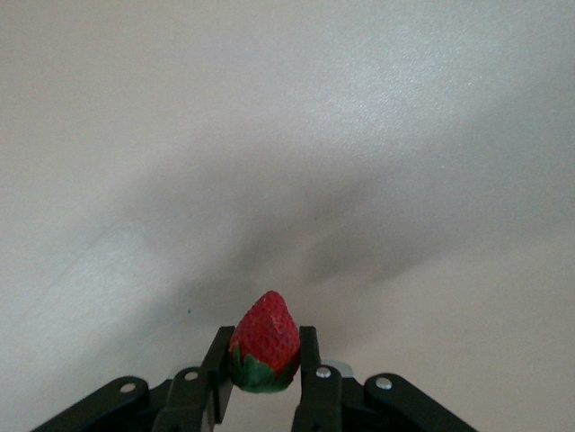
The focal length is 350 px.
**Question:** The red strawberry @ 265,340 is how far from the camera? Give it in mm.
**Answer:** In this image, the depth of the red strawberry @ 265,340 is roughly 133mm.

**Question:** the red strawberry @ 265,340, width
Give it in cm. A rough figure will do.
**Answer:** The real-world width of the red strawberry @ 265,340 is close to 3cm.

